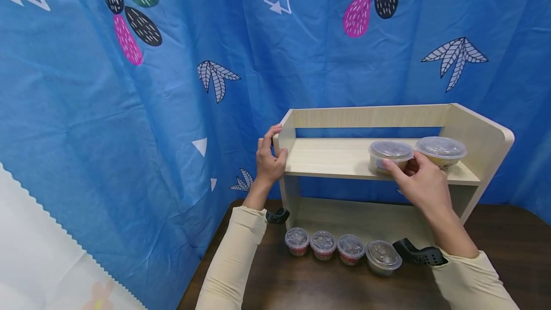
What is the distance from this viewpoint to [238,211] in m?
0.398

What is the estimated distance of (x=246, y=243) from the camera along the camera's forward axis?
366 mm

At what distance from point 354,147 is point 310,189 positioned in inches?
11.64

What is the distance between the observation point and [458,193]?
44.7cm

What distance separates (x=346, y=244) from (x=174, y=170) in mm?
479

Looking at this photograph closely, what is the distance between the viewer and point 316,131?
61.3cm

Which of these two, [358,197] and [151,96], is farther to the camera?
[358,197]

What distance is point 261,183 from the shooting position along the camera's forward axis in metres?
0.424

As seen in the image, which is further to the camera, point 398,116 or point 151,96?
point 398,116

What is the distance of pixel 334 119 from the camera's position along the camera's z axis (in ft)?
1.828

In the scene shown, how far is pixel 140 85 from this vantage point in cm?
37.3

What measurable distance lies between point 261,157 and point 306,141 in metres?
0.221

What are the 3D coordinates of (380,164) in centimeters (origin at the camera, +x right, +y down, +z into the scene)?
(20.7, 2.1, 39.4)

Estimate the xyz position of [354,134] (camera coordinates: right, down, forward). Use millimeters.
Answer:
(235, -68, 598)

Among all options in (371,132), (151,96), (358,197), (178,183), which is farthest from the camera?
(358,197)

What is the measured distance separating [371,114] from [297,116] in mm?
196

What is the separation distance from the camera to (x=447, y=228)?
289mm

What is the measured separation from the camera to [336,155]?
0.506 metres

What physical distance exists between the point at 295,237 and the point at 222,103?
0.491m

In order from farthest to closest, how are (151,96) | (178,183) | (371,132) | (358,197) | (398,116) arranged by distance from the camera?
(358,197) → (371,132) → (398,116) → (178,183) → (151,96)

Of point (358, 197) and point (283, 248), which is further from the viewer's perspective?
point (358, 197)

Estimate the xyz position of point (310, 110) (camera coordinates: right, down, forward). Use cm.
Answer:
(9.7, -13.9, 55.9)

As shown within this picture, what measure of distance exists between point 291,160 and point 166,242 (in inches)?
14.04
